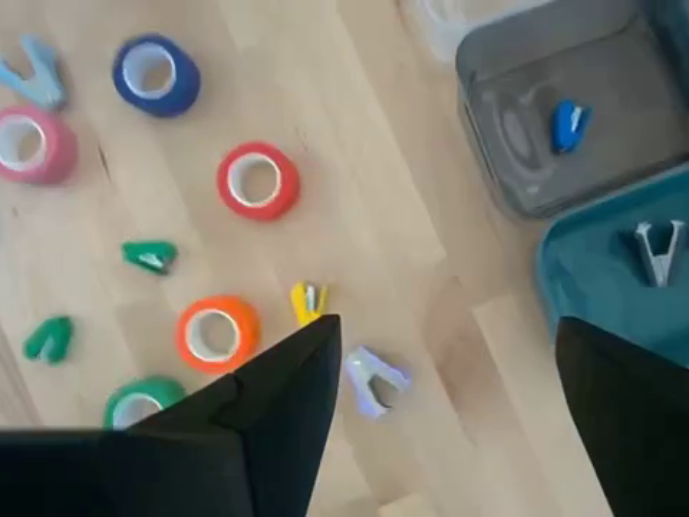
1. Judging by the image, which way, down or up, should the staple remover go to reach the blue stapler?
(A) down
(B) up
(B)
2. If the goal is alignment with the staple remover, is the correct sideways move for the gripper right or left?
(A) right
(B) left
(A)
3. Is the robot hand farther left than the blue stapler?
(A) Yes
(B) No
(A)
